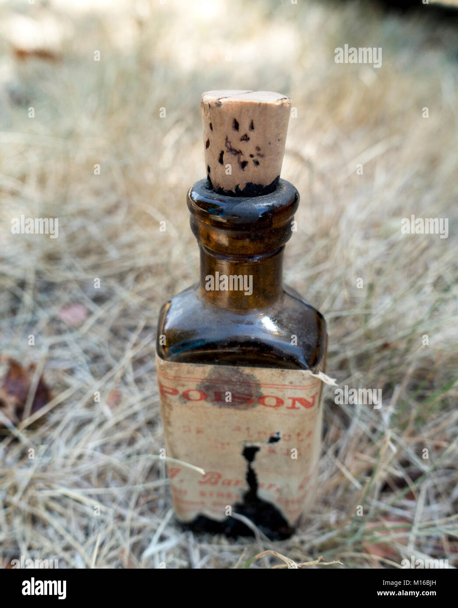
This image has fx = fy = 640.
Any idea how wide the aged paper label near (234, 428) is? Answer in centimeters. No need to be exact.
3 cm
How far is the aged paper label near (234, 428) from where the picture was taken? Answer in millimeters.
135 mm
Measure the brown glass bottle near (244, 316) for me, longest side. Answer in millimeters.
64 mm
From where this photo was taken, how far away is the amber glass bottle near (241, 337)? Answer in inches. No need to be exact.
5 in
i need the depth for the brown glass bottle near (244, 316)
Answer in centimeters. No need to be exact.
12 cm
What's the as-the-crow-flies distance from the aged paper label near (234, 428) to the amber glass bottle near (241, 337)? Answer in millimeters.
24 mm
